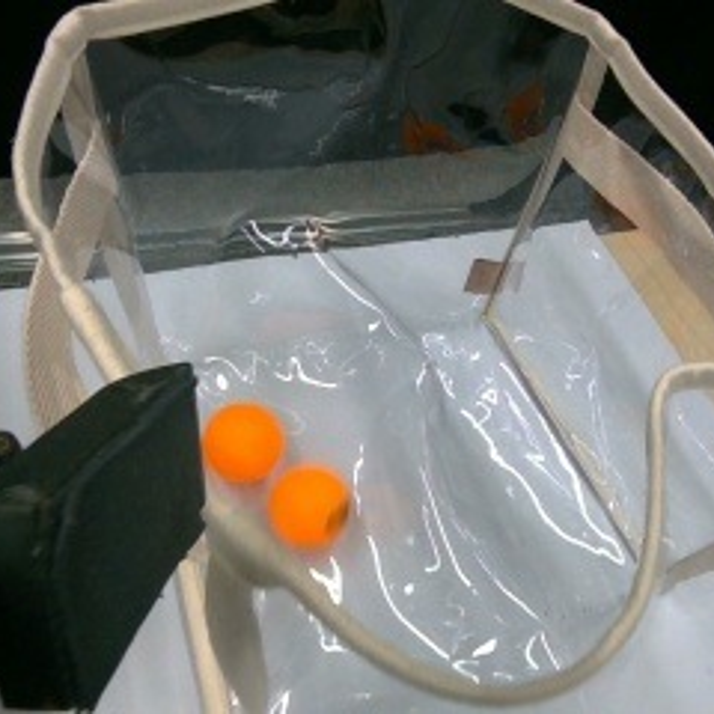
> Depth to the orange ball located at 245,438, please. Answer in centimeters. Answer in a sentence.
Measured from the camera, the orange ball located at 245,438 is 32.4 cm away.
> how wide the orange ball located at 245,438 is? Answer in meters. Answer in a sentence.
The orange ball located at 245,438 is roughly 0.040 m across.
